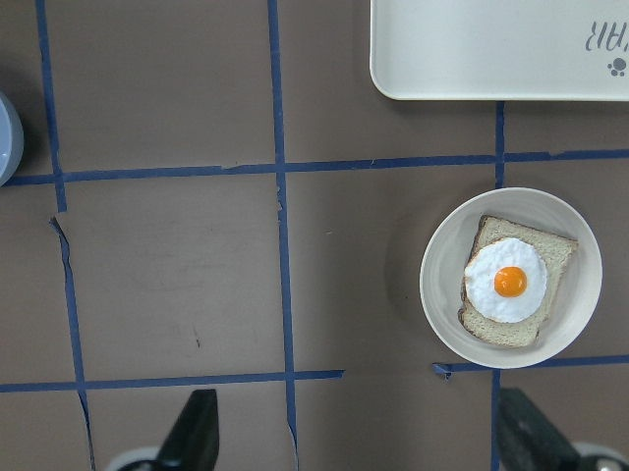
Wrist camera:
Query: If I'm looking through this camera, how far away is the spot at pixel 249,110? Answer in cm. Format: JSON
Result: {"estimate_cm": 49.0}
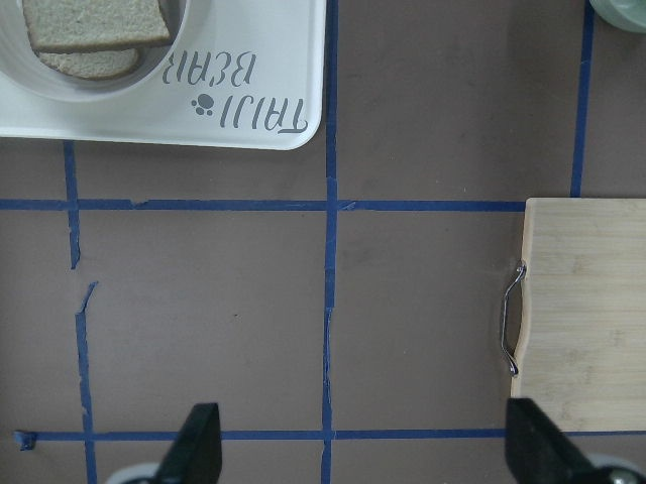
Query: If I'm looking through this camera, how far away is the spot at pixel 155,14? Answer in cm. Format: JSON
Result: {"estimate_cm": 38.2}
